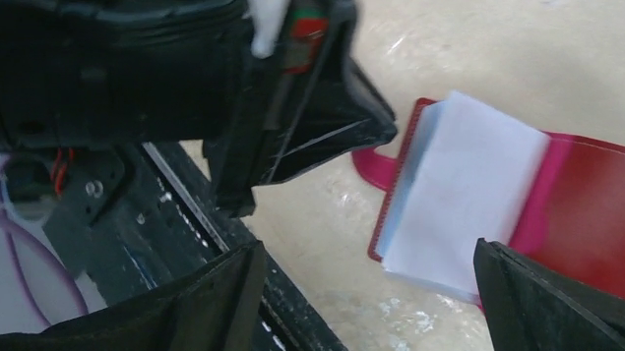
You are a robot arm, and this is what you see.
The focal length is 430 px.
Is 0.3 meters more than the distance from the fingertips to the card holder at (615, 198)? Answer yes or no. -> yes
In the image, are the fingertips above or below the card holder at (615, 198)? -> below
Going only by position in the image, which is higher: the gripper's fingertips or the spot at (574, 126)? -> the spot at (574, 126)
